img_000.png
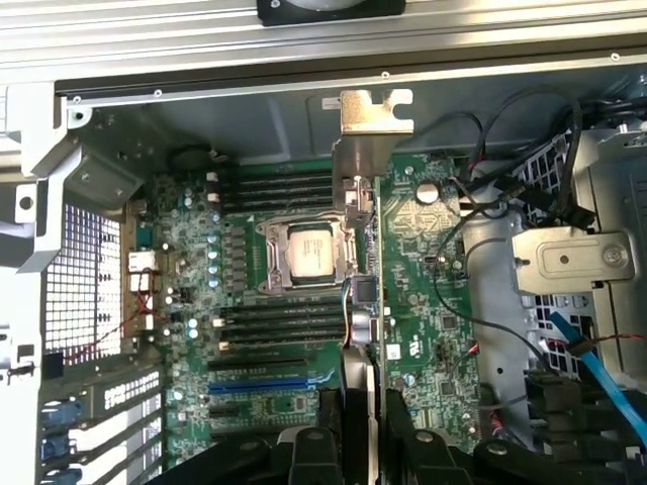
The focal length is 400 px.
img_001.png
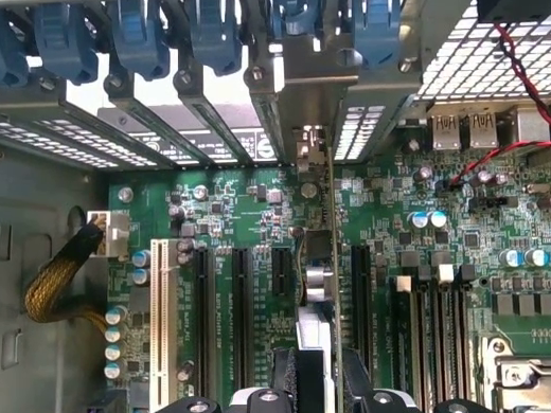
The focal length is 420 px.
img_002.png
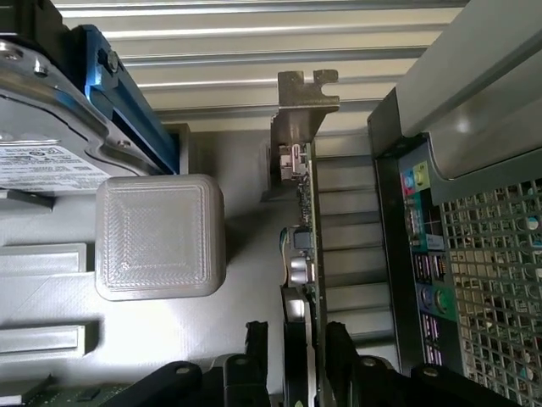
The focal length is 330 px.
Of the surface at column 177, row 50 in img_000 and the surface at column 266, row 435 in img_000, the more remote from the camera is the surface at column 177, row 50 in img_000.
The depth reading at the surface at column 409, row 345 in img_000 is 361 millimeters.
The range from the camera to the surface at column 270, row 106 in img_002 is 236 millimeters.
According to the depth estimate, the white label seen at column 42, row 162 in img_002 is 135 millimeters from the camera.
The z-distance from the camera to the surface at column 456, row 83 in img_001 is 166 millimeters.
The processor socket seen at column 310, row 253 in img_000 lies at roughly 368 millimeters from the camera.
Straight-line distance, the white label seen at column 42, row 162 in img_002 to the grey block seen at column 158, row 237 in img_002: 95 millimeters.
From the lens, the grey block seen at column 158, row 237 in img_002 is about 74 millimeters away.
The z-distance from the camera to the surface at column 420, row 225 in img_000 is 375 millimeters.
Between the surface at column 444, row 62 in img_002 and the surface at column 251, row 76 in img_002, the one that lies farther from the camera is the surface at column 251, row 76 in img_002.
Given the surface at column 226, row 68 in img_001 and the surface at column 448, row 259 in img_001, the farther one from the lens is the surface at column 448, row 259 in img_001.
